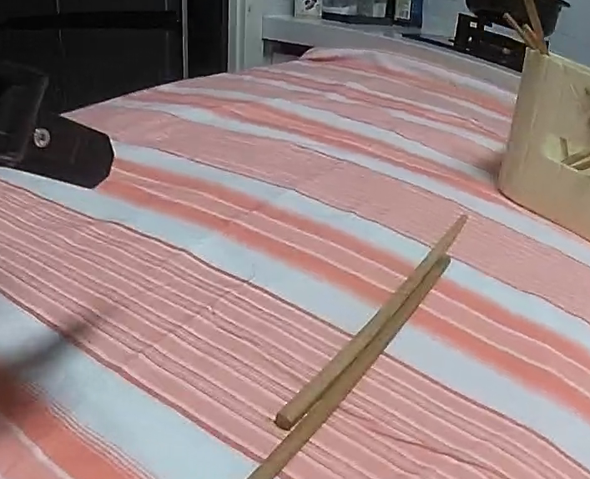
point (104, 164) camera range = 15 cm
point (118, 372) camera range = 18 cm
point (49, 53) camera range = 129 cm
point (93, 398) camera range = 16 cm
point (236, 51) camera range = 97 cm
point (587, 400) camera range = 20 cm
point (118, 372) → point (427, 208) length = 24 cm
